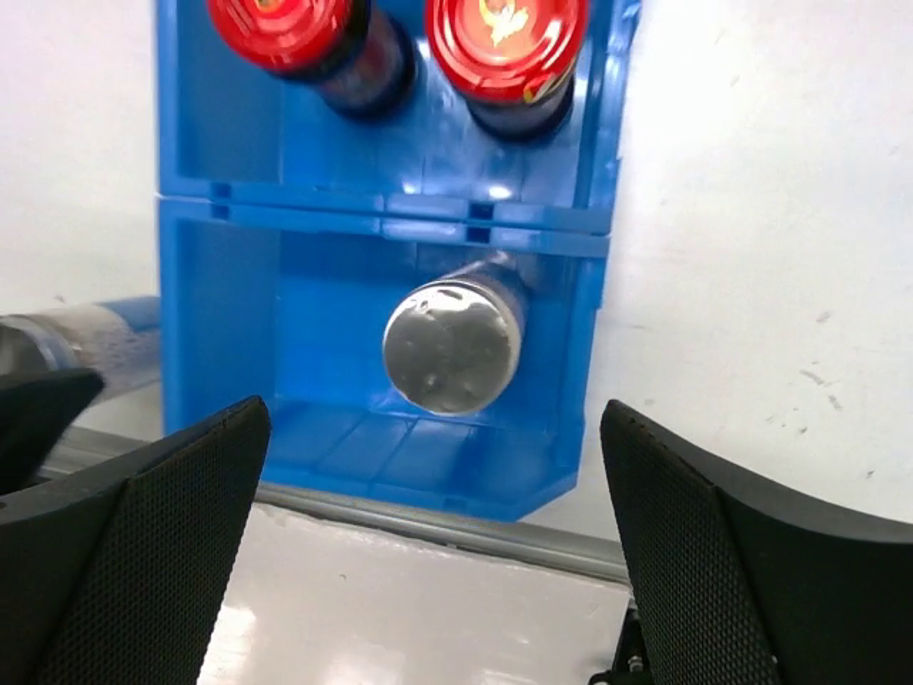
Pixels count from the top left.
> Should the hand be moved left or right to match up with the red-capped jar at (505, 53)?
Right.
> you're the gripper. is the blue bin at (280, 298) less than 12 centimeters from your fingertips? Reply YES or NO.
NO.
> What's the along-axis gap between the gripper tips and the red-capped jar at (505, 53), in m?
~0.153 meters.
